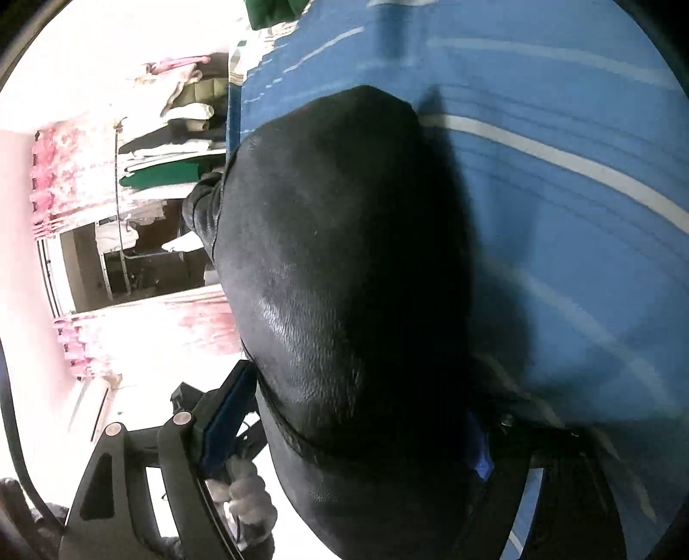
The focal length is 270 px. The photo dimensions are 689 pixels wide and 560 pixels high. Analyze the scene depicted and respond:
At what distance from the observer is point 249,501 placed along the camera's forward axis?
246mm

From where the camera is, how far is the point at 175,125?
1.072m

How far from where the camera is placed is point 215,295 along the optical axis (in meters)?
2.012

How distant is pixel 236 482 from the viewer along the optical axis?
25.6cm

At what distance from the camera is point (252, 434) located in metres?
0.343

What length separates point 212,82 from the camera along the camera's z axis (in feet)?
3.376

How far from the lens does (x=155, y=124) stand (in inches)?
40.37

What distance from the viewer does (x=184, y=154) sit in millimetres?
1210

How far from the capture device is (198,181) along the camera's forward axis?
52.61 inches
